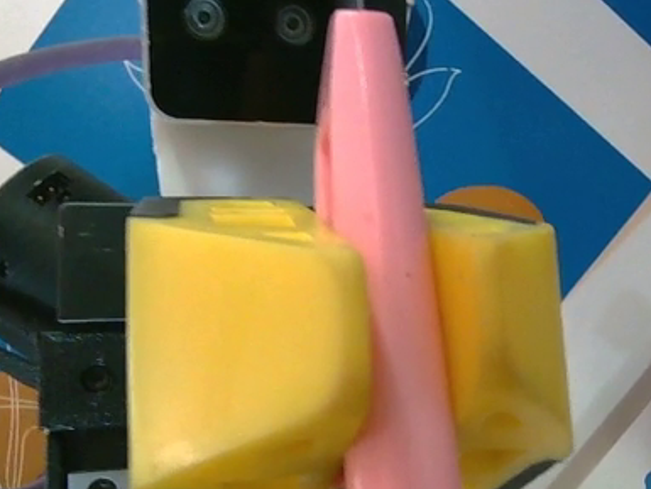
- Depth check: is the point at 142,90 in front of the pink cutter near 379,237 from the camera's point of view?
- no
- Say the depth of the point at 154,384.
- The point at 154,384 sits about 7.5 centimetres away.
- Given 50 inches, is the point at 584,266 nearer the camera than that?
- yes
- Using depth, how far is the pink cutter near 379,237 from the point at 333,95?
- 2.2 centimetres
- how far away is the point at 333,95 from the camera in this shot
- Depth: 8.4 centimetres.
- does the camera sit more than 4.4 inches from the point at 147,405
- no
